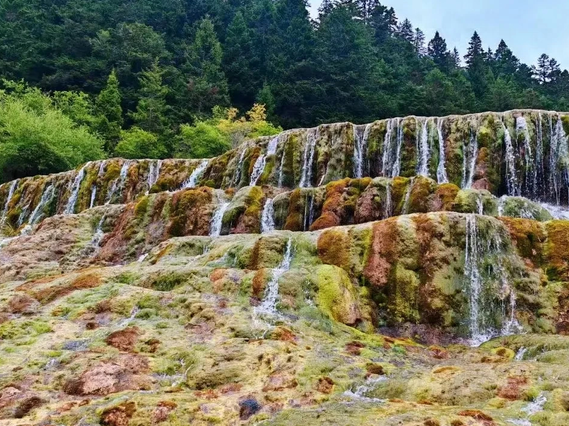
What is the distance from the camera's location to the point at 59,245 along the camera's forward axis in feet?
68.1

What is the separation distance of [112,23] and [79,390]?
2509 inches

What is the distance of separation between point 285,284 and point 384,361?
11.4ft

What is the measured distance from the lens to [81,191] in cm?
3169

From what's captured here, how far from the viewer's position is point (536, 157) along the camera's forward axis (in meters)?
25.7

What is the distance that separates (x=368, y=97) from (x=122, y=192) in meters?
32.3

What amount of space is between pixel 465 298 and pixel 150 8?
215 feet

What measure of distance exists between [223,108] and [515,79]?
40439mm

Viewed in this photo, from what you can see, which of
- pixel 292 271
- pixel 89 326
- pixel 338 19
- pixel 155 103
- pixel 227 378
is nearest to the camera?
pixel 227 378

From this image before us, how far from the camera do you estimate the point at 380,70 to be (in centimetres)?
6127

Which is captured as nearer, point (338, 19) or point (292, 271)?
point (292, 271)

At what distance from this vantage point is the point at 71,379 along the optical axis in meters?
8.83

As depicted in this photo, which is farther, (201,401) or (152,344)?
(152,344)

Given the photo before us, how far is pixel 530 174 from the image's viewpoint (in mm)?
25508

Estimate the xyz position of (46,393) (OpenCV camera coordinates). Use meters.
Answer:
(-3.85, 2.94, 8.44)

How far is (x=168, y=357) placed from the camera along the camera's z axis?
9769 millimetres

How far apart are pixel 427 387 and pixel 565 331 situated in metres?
6.48

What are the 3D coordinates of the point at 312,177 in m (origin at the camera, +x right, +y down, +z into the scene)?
(1.65, -2.00, 29.04)

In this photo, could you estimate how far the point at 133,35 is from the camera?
58854 millimetres

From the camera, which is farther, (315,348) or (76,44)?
(76,44)

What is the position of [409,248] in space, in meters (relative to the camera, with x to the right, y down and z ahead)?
(3.53, 1.02, 14.20)

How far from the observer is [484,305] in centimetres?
1329

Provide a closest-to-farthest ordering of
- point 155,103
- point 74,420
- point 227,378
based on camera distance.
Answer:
point 74,420 < point 227,378 < point 155,103
